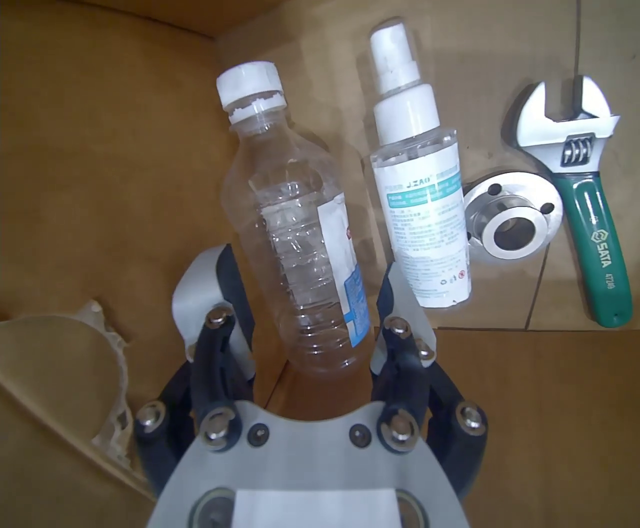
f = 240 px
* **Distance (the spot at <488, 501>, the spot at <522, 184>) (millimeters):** 162
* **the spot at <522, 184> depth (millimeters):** 124
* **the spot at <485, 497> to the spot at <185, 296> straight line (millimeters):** 168
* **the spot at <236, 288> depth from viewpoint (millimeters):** 111
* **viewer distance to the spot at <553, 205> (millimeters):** 125
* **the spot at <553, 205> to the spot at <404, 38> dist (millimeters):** 121
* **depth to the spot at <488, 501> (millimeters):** 101
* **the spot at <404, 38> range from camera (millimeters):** 111
